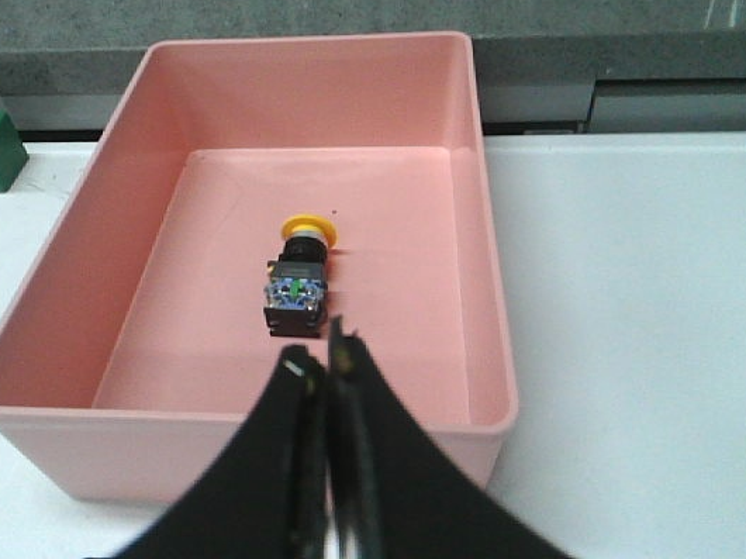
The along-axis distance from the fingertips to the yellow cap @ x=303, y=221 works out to 336 mm.
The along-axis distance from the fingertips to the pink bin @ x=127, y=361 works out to 277 mm.
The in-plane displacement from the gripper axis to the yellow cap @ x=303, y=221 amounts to 11 mm left and 104 mm down.
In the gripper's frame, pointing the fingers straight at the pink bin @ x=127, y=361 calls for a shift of 121 mm left and 175 mm down.
